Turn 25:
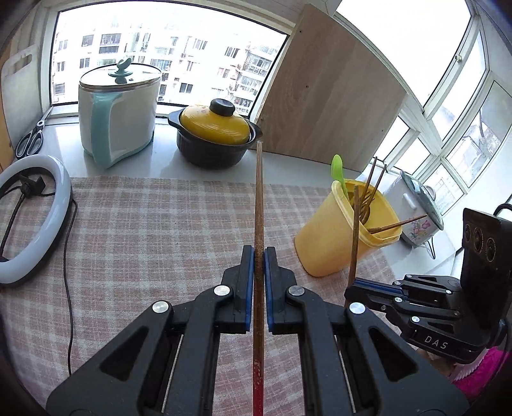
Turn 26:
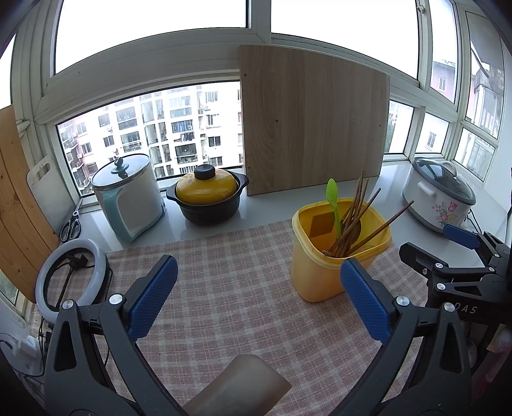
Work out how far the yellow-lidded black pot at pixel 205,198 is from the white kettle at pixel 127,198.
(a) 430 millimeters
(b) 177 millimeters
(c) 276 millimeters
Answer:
b
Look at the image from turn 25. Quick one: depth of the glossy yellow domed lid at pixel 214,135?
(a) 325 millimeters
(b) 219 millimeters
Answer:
a
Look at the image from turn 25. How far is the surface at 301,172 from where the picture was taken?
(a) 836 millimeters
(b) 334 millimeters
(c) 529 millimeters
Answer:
c
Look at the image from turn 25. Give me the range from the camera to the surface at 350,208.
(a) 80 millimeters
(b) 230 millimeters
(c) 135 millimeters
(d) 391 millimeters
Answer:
b
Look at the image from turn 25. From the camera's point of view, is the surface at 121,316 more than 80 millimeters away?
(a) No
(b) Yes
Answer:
b
